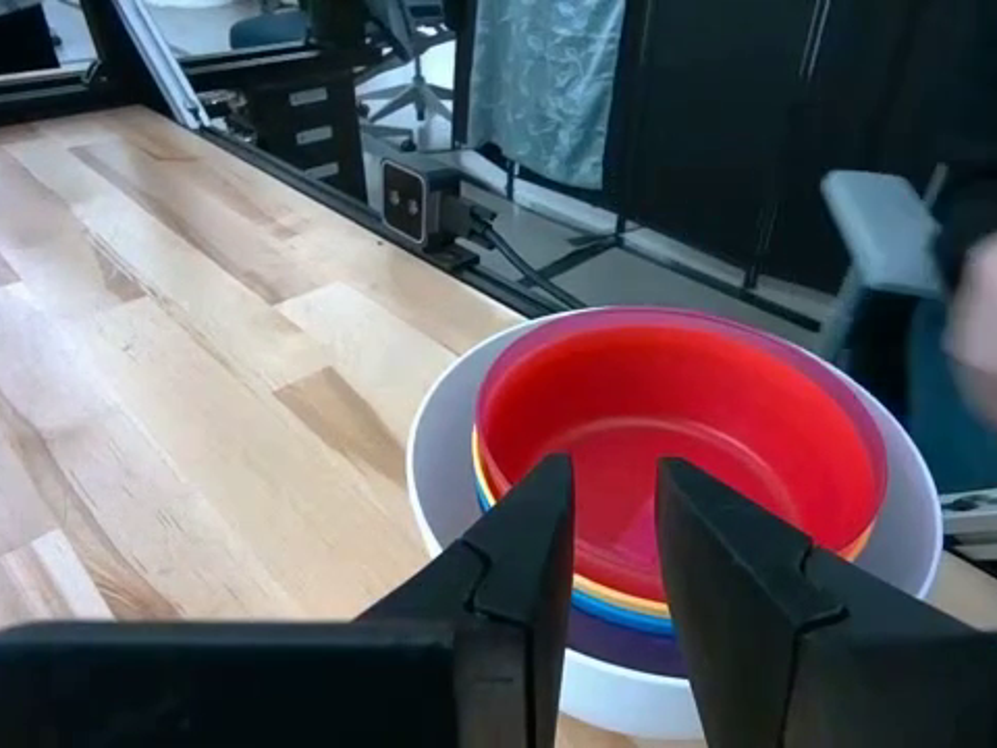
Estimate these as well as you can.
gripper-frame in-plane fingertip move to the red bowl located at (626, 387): Right 0.014m, down 0.034m
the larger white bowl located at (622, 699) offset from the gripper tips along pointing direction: 0.027m
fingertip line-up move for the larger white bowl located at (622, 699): Right 0.005m, down 0.070m
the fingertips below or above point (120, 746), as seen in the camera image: Above
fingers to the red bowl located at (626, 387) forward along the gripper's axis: 0.143m
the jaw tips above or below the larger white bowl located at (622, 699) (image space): Above
